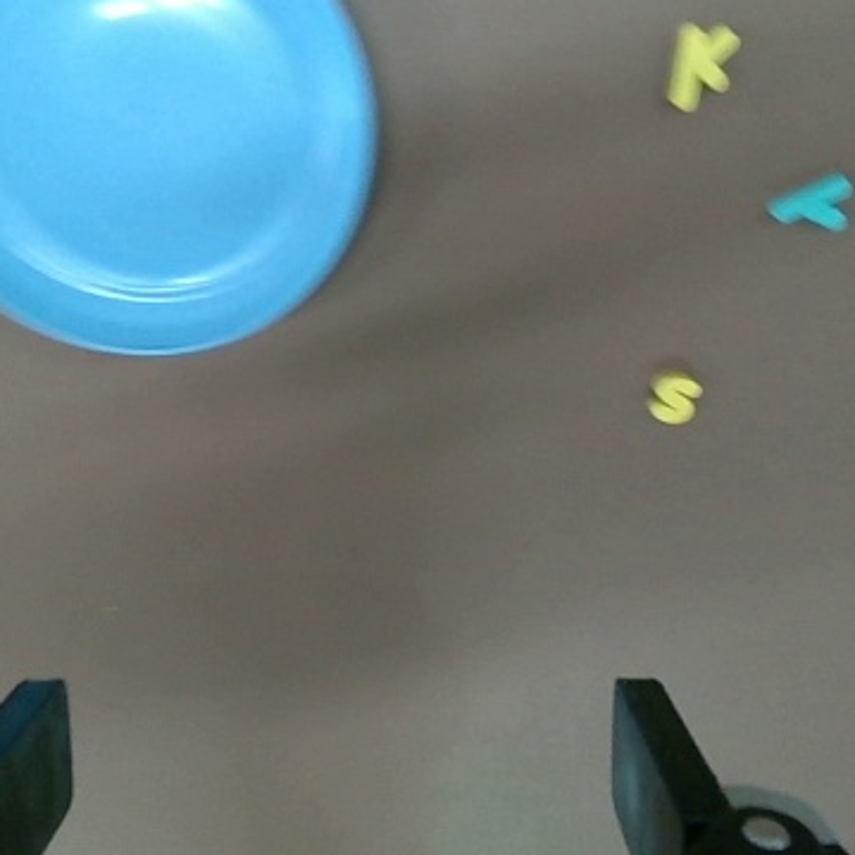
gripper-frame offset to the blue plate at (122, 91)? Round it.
Left by 11 cm / up by 15 cm / forward by 24 cm.
